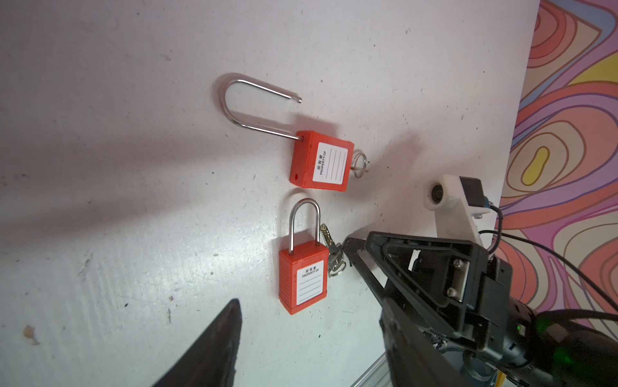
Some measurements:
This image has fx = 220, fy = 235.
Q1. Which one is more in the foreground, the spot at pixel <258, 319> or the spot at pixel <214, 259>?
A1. The spot at pixel <214, 259>

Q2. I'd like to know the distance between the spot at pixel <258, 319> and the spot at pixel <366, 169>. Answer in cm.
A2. 16.4 cm

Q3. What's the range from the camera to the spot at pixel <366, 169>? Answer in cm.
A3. 22.5 cm

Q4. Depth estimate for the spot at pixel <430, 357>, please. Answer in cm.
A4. 6.3 cm

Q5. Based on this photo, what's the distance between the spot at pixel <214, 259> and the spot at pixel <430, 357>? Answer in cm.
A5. 13.2 cm

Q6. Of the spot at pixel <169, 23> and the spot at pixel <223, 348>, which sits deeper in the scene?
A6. The spot at pixel <169, 23>

